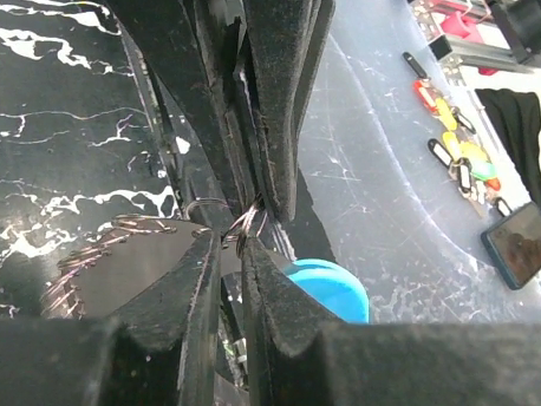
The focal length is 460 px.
(1) which is nearer, point 300,111 or point 188,348
a. point 188,348
b. point 300,111
Solution: a. point 188,348
(2) Out of point 69,119 and point 117,2, which one is the farther away?
a. point 117,2
b. point 69,119
Solution: b. point 69,119
(3) If I'm looking through this camera, how far away is point 389,126?
a. 102.9 cm
b. 189.4 cm
c. 55.9 cm
Solution: c. 55.9 cm
(4) how far away is point 366,30 from the camera in this shot
a. 118.4 cm
b. 433.3 cm
c. 61.9 cm
d. 226.5 cm
Solution: c. 61.9 cm
